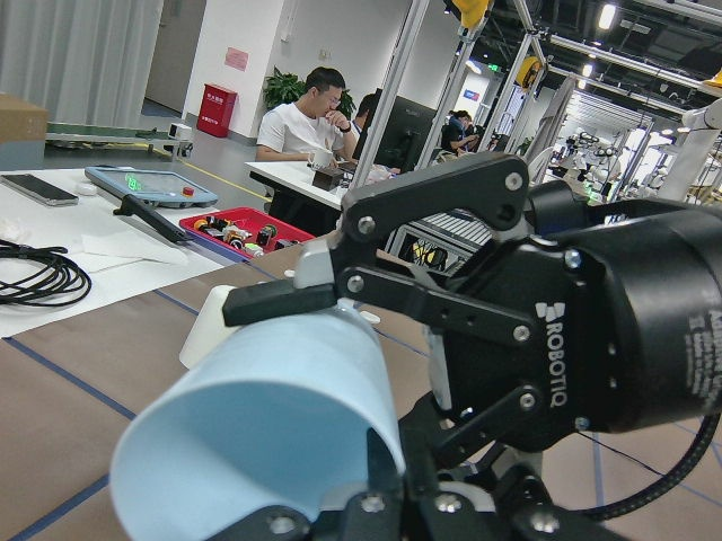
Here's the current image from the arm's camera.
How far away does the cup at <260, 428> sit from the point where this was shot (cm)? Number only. 18.6
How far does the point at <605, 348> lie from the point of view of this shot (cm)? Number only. 17.1
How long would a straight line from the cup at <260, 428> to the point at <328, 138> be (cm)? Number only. 285.7
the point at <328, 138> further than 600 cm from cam no
